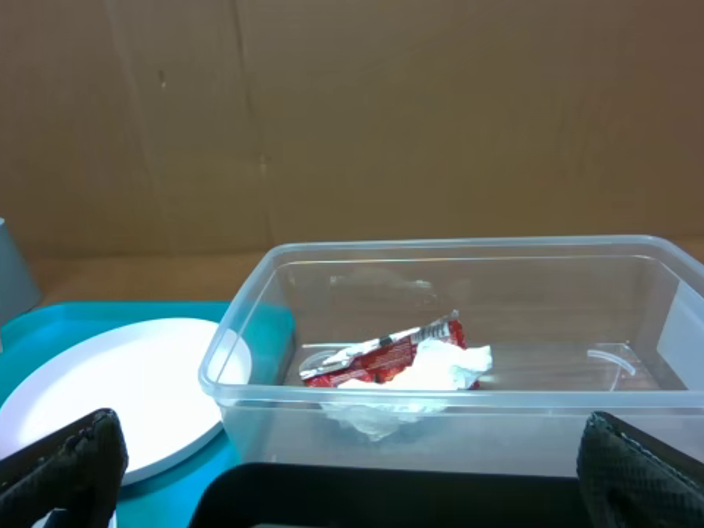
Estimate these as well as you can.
Question for the scene: gripper goes 6 inches ahead in its facing direction — is the round plate seen at column 126, row 373 still beyond it?
A: No
B: Yes
=> B: Yes
Side offset from my fingertips to the round plate seen at column 126, row 373?
A: right: 7.7 inches
B: left: 7.7 inches
=> B: left: 7.7 inches
